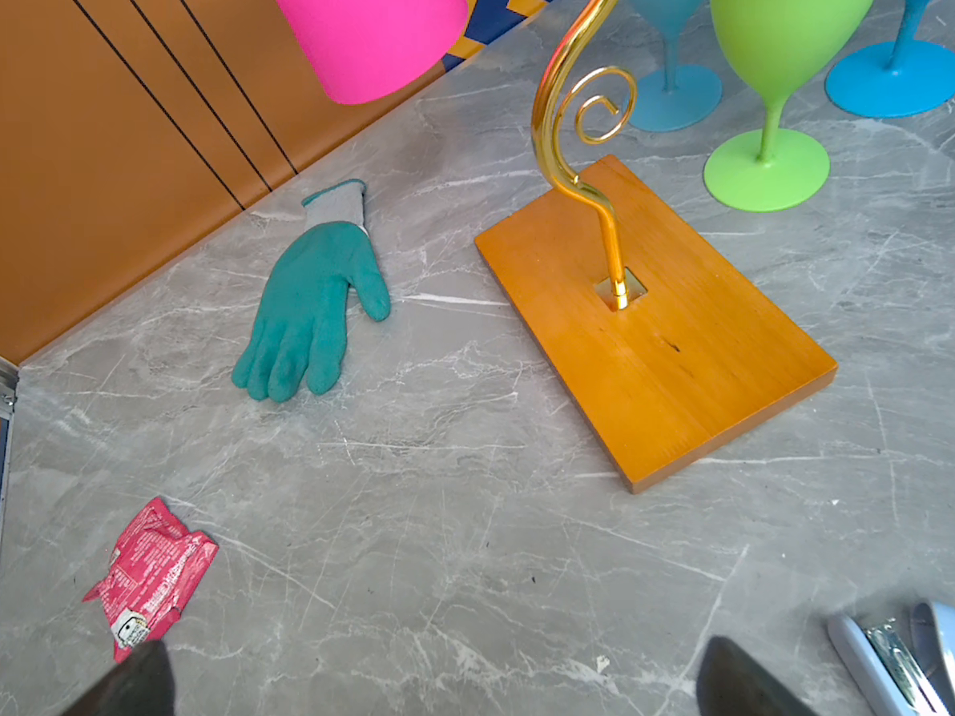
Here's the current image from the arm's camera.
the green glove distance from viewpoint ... 429 mm
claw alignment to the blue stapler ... Right by 193 mm / down by 110 mm
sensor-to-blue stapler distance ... 207 mm
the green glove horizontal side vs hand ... Left
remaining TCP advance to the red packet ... 219 mm
